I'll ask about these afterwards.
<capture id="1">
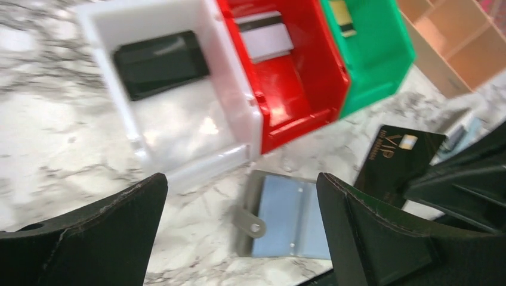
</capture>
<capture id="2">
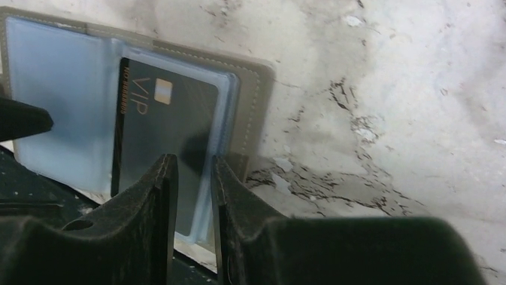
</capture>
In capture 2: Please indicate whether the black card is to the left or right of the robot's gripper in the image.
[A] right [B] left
[B]

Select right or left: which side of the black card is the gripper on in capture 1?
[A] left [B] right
[A]

